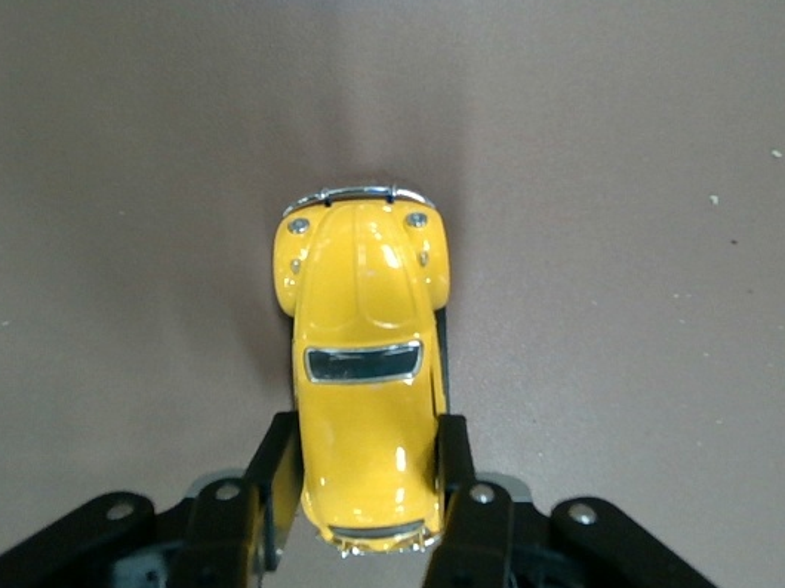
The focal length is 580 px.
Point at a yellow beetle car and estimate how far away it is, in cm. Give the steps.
Pixel: (359, 252)
Edge pixels: (356, 187), (377, 552)
Size in the image = sqrt((377 - 356)**2 + (552 - 187)**2) = 366 px
Physical size ~ 9.6 cm
Depth = focal length * physical size / size in the image = 580 * 9.6 / 366 = 15.2 cm
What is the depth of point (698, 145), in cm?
16.9
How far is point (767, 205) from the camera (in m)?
0.175
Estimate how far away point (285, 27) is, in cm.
15.2
